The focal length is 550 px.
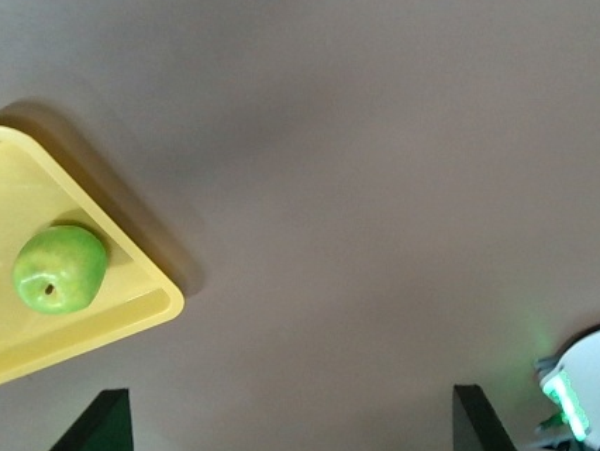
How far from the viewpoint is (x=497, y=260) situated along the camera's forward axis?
569 mm

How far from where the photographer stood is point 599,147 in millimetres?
475

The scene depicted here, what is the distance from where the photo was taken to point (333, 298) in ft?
2.007

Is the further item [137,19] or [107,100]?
[107,100]

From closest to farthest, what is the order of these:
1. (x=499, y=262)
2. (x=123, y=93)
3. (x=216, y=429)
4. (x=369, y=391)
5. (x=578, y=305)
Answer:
(x=123, y=93) < (x=499, y=262) < (x=578, y=305) < (x=369, y=391) < (x=216, y=429)

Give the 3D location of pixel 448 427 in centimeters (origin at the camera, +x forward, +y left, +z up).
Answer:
(79.0, -21.5, -29.2)

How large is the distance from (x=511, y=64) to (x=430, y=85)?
0.067 metres

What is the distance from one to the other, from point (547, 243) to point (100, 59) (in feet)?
1.498

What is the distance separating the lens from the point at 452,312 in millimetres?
625

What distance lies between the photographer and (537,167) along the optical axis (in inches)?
19.32

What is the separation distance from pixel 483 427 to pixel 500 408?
0.707 meters

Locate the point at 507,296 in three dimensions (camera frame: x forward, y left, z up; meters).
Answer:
(0.607, -0.235, -0.080)

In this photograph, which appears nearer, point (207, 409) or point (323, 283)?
point (323, 283)

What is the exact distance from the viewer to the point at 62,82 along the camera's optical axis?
1.469 ft

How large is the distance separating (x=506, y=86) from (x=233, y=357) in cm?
45.0

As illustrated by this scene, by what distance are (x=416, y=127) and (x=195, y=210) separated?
22.5 cm

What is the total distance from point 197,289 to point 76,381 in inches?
9.72

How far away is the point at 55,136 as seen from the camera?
48.2cm

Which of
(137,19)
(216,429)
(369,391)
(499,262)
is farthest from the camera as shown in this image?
(216,429)

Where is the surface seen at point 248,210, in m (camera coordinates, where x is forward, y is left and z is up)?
(0.533, 0.049, 0.015)

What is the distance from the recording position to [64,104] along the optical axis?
1.514 feet

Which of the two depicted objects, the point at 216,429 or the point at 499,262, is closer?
the point at 499,262

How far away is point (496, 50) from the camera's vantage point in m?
0.419
